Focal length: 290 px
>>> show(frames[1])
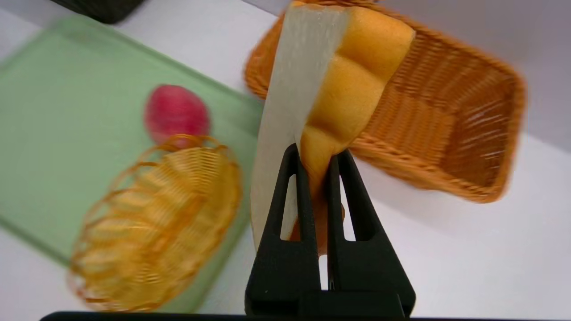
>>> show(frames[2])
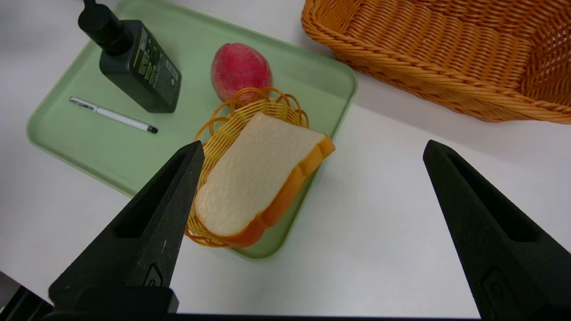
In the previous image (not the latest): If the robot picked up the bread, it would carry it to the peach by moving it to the left in the frame.
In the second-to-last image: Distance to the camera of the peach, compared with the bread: farther.
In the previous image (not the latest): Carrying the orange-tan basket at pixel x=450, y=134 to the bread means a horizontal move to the left in the frame.
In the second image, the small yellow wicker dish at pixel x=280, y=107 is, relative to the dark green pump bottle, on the right.
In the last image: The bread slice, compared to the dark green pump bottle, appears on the right side in the image.
